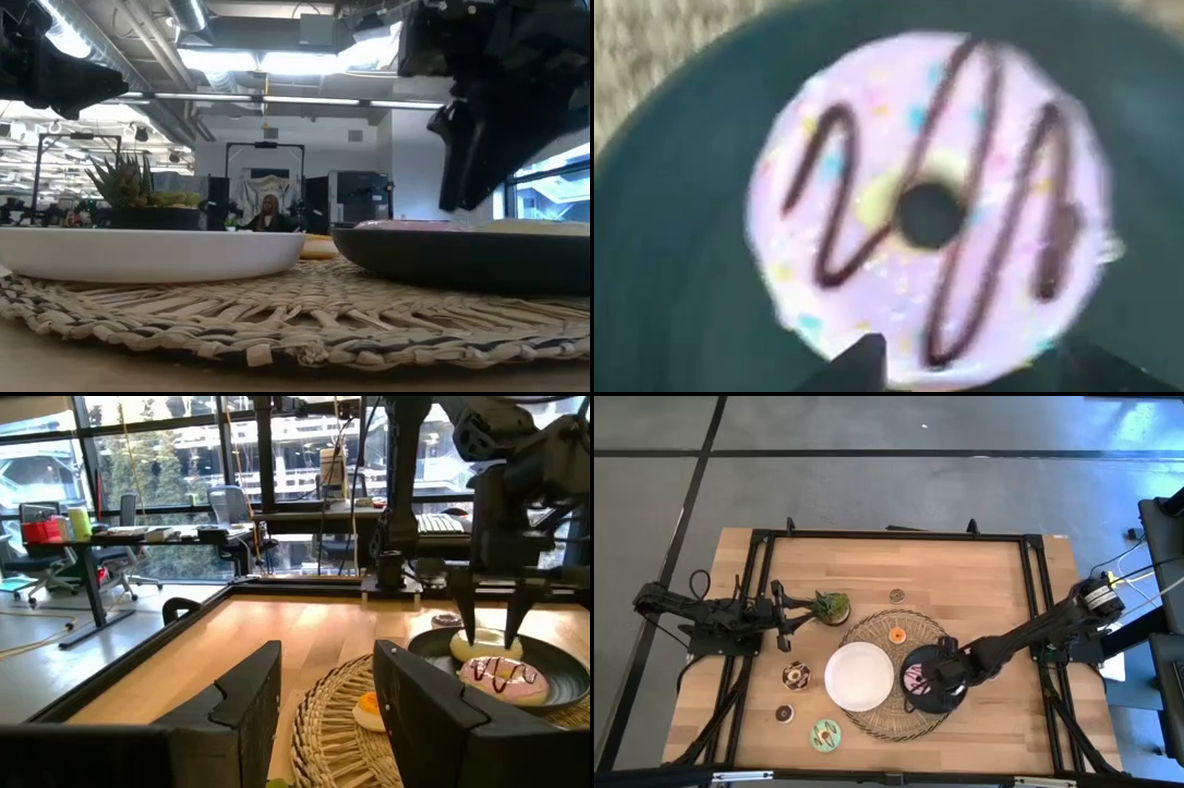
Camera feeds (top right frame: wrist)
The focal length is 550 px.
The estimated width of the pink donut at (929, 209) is 8.1 centimetres.
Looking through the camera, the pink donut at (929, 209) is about 12.4 centimetres away.
